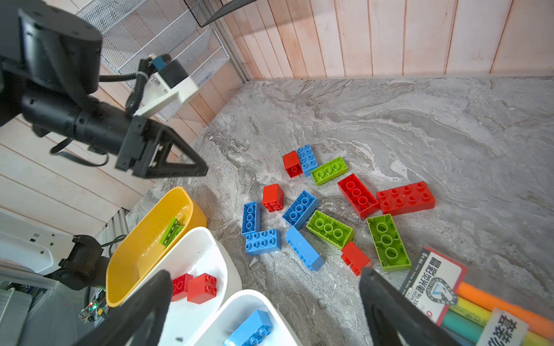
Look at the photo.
What is the remaining forward travel for the fingers to reach the flat rainbow-striped pack seen at (432, 278)? Roughly is fine. 8 cm or so.
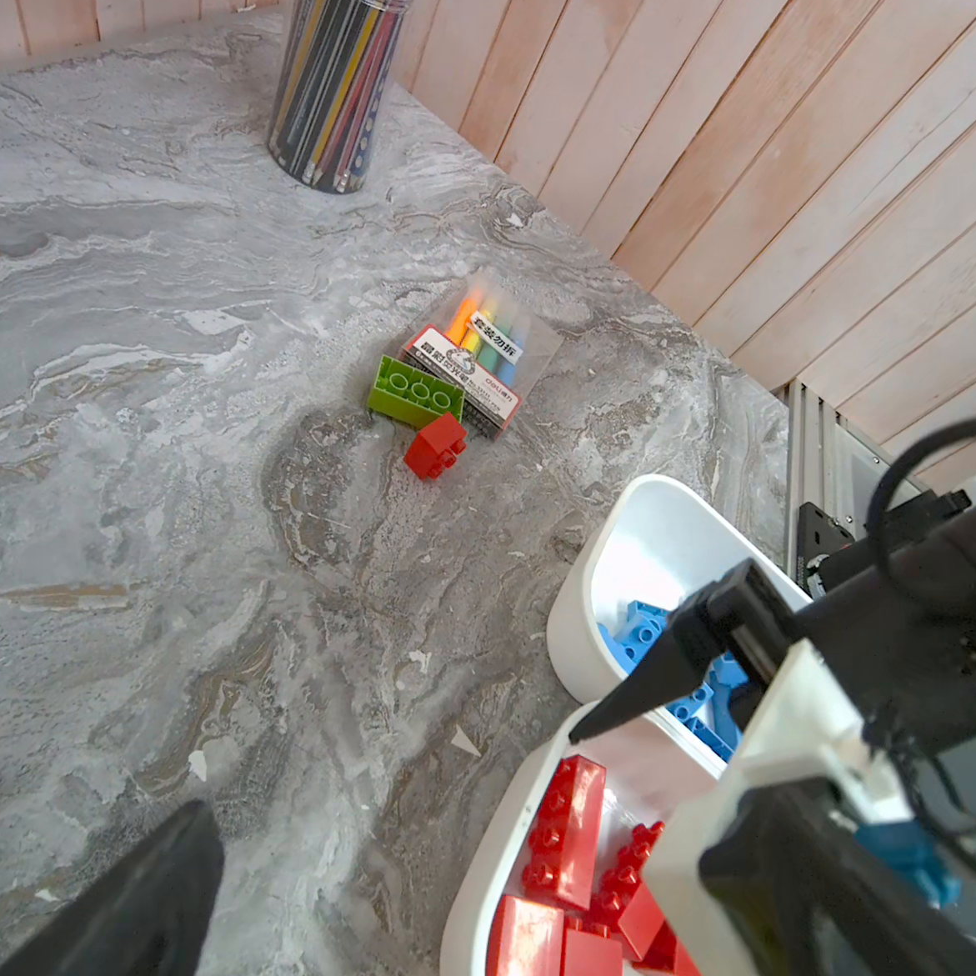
What is the remaining forward travel for the fingers to reach the small red brick seen at (436, 446)? Roughly is fine. 28 cm or so.
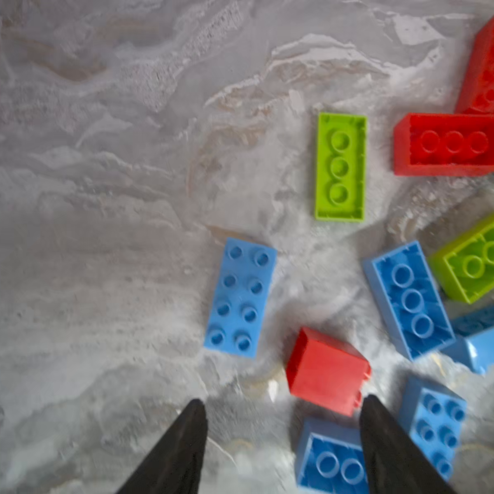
What is the remaining forward travel for the fingers to reach the red brick seen at (327, 369)? Roughly is fine. 5 cm or so.
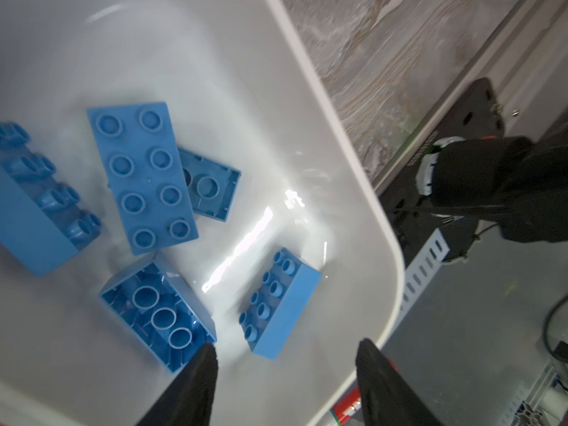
What is the remaining forward travel for the fingers to reach the white tray seen at (209, 50)? Roughly is fine. 10 cm or so.
